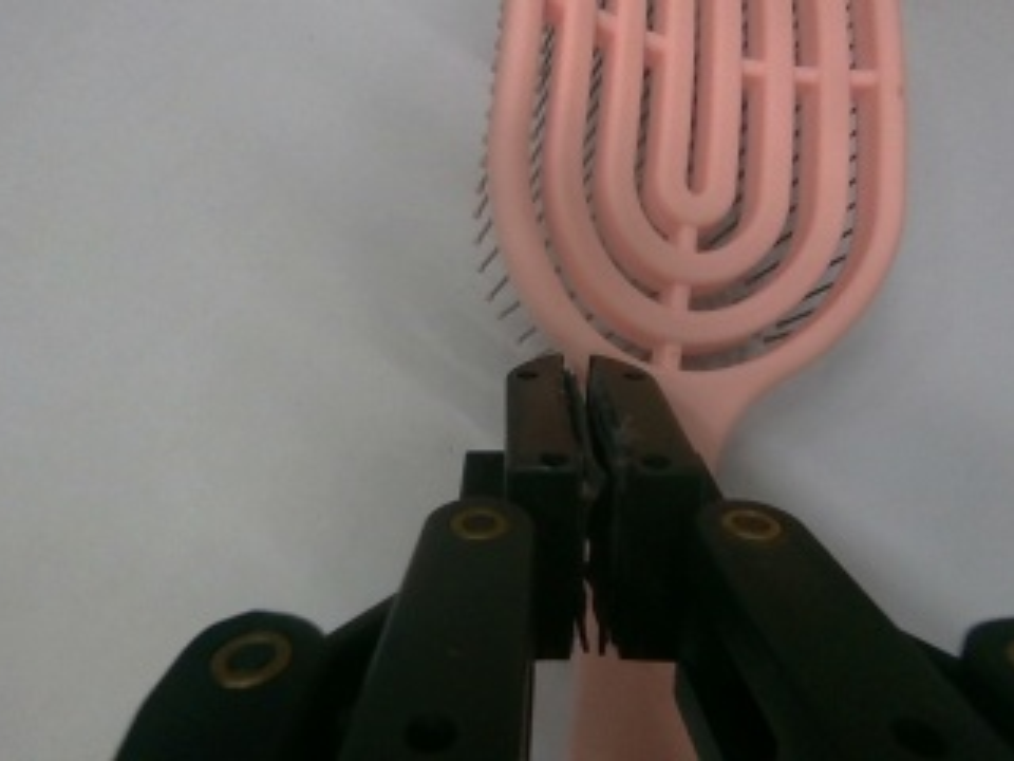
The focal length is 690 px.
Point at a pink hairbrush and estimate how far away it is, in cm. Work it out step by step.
Pixel: (692, 204)
Opposite edges: (483, 233), (898, 233)
Size in pixels = 898 − 483 = 415 px
Physical size ≈ 6.9 cm
Depth = focal length × physical size ÷ size in pixels = 690 × 6.9 ÷ 415 = 11.5 cm
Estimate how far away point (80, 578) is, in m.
0.126
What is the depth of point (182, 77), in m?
0.159
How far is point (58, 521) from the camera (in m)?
0.129
